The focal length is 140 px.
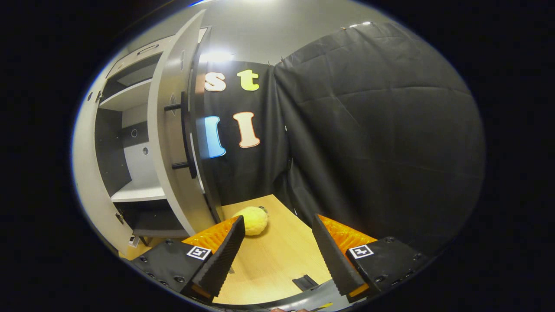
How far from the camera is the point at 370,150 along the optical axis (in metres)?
0.590

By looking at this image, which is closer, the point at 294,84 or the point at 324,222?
the point at 324,222

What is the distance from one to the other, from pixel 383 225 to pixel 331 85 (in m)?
0.988

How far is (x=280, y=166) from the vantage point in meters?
1.112

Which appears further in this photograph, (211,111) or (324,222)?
(211,111)

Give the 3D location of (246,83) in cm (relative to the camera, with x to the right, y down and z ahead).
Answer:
(-27.4, -74.7, 100.9)

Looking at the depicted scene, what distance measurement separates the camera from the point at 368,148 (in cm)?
60.0

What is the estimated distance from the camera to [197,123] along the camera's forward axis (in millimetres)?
369

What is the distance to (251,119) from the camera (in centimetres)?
103.4

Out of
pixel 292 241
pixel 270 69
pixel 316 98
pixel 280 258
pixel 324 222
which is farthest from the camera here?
pixel 270 69

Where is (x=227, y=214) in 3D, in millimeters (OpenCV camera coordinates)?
(-319, 400, 770)

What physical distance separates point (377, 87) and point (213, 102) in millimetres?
1021

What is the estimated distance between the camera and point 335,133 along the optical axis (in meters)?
0.746

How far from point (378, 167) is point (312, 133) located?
20.04 inches

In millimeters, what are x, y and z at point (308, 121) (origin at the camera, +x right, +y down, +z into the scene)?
(214, -300, 905)

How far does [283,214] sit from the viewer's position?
773 millimetres

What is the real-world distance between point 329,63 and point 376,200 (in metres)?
0.977

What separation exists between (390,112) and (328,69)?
48.5cm

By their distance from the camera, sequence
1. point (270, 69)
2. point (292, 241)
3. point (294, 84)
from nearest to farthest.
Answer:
point (292, 241) < point (294, 84) < point (270, 69)

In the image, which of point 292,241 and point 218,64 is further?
point 218,64

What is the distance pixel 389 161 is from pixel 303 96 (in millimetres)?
739

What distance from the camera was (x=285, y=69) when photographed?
0.983 m

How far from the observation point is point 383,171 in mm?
546
